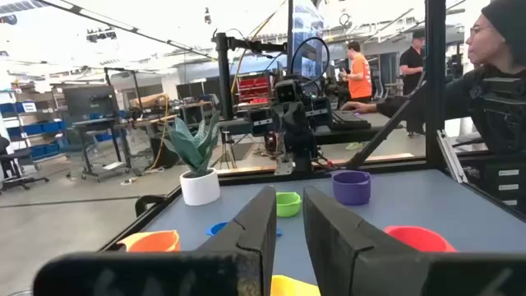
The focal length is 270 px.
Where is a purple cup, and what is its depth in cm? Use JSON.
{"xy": [348, 196], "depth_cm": 56.2}
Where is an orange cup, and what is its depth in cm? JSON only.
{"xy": [159, 241], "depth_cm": 45.6}
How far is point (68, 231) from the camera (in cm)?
264.9
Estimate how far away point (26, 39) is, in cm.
435.4
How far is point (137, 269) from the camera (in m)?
0.035
